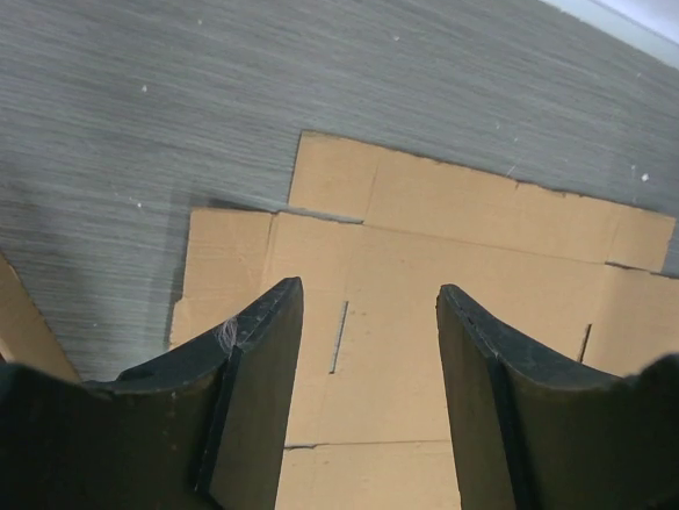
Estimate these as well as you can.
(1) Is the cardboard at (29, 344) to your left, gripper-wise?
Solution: Yes.
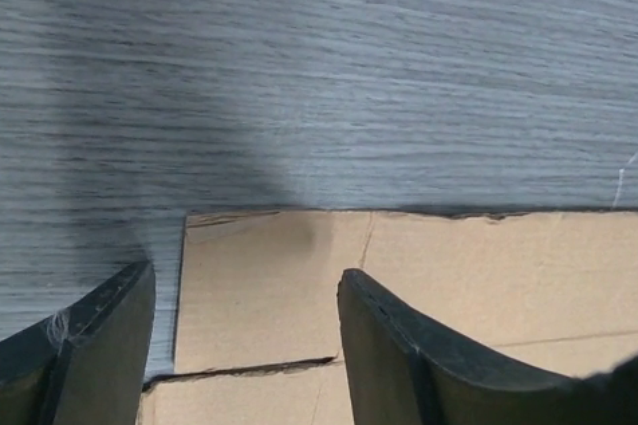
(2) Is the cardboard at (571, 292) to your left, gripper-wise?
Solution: No.
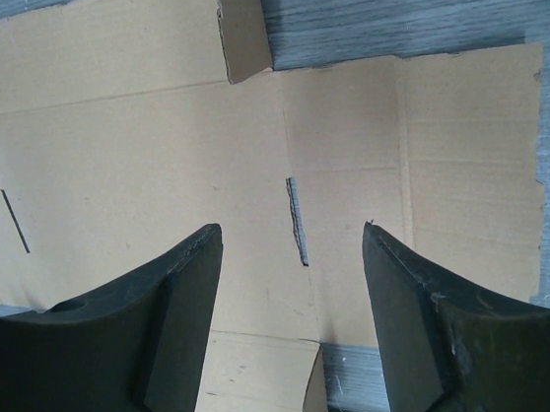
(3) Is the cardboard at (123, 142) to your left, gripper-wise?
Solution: Yes.
